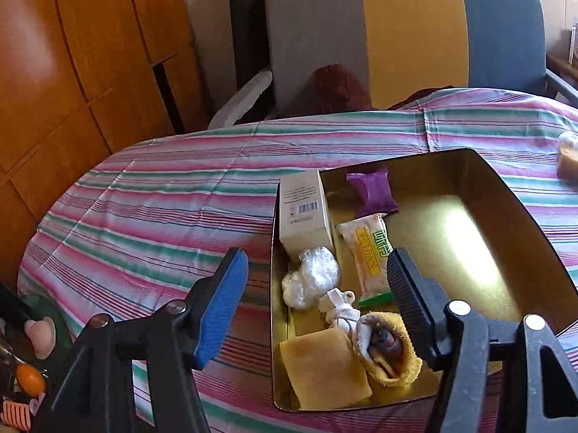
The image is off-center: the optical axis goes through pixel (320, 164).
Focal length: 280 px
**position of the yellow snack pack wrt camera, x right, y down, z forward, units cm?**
(5.3, 8.1, 27.6)

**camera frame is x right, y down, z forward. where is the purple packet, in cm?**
(6.9, 2.2, 33.7)

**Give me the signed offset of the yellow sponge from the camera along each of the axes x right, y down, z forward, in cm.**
(0.5, 14.6, 17.5)

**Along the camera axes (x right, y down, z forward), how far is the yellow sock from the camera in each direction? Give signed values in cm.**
(5.1, 12.2, 16.3)

